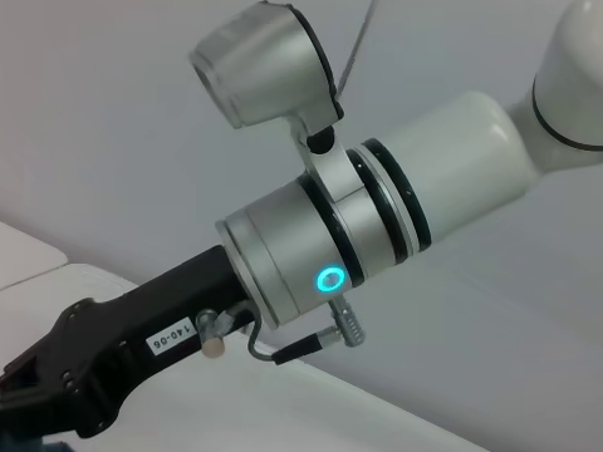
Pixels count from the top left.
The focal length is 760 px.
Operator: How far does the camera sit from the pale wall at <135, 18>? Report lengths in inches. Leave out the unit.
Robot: 29.6
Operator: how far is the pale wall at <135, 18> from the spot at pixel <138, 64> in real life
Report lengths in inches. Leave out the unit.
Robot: 1.7
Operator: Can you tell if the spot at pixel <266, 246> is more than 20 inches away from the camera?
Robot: no
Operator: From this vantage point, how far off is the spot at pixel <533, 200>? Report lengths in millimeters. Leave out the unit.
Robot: 705
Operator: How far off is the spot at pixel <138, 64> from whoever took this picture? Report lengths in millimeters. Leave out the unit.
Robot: 760
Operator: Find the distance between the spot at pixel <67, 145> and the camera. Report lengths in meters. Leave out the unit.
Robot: 0.790
